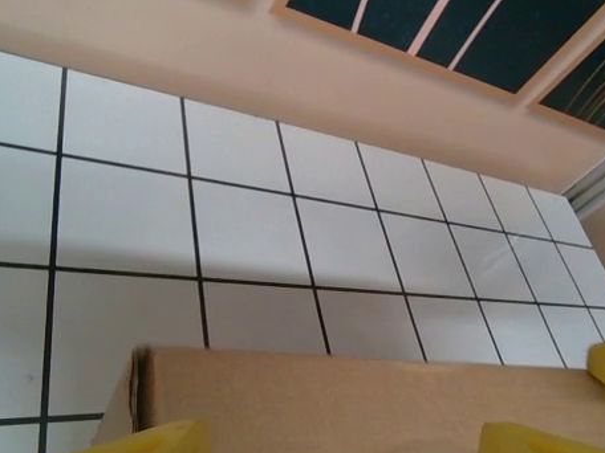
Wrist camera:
<question>How far does point <161, 94> lie from the point of view of this shot in centimetres?</question>
<answer>Looks like 49.6 cm.</answer>
<question>Kindly provide the distance between the raised cardboard wall at <378, 399> and point <161, 94>. Answer in centimetres.</question>
<answer>~37.7 cm</answer>
<question>Point <380, 166> to point <277, 57>, how far in centimetres?</question>
<answer>16.9 cm or so.</answer>
<question>How much more distant from the viewpoint is point <519, 93> than the raised cardboard wall at <378, 399> in centimetres?</question>
<answer>About 39.8 cm further away.</answer>
<question>Checking: how far is point <519, 93> from point <246, 269> in centimetres?</question>
<answer>That's roughly 40.6 cm.</answer>
<question>Range to point <277, 57> in centimetres?</question>
<answer>The depth is 50.8 cm.</answer>
<question>Identify the one closer to the camera: point <380, 166> or point <244, 183>.</question>
<answer>That would be point <244, 183>.</answer>
<question>Compare point <246, 269> with point <419, 110>: which one is closer to the camera?</question>
<answer>Point <246, 269> is the nearer one.</answer>
